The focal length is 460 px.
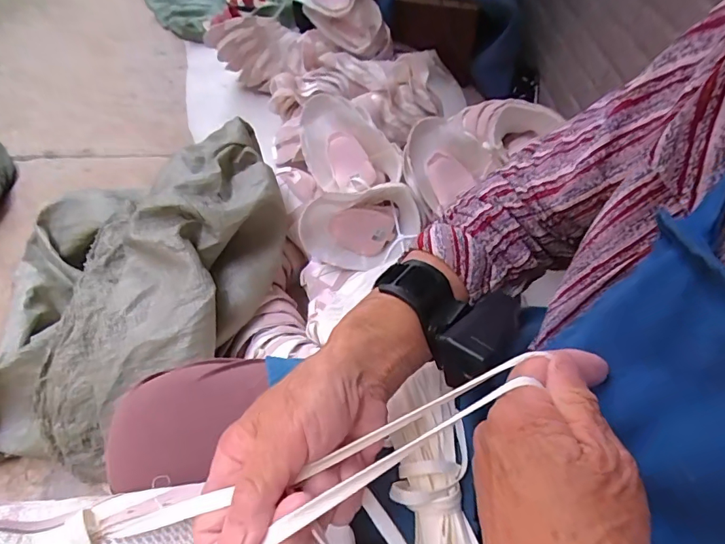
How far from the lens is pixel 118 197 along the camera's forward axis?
86.0cm

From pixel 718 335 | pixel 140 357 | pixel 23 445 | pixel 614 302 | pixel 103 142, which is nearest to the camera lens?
pixel 718 335

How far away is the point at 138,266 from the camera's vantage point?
676mm

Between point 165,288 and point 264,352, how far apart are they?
0.552 feet

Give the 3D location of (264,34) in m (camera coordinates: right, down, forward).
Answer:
(-0.282, -0.684, 1.322)

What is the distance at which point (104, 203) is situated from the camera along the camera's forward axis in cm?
81.9

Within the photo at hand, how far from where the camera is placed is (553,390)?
0.206 m

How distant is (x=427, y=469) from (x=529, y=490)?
142 mm

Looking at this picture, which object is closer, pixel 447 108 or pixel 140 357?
pixel 140 357

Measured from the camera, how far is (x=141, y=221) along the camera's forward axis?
674 mm

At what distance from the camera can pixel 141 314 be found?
619 mm

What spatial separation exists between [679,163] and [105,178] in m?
1.317

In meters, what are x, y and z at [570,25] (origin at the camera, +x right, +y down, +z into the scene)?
(0.571, -0.678, 1.260)

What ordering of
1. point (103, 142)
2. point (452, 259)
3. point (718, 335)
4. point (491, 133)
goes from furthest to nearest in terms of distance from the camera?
1. point (103, 142)
2. point (491, 133)
3. point (452, 259)
4. point (718, 335)

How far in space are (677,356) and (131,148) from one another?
137.0 cm

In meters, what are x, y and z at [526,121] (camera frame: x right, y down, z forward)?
(0.313, -0.288, 0.877)

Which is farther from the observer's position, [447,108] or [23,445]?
[447,108]

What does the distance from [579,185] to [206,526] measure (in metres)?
0.278

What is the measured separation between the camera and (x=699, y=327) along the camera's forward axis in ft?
0.641

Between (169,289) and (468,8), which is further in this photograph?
(468,8)

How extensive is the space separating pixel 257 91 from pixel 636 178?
4.536ft

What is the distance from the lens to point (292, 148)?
1159 millimetres

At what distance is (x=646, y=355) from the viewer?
221 mm
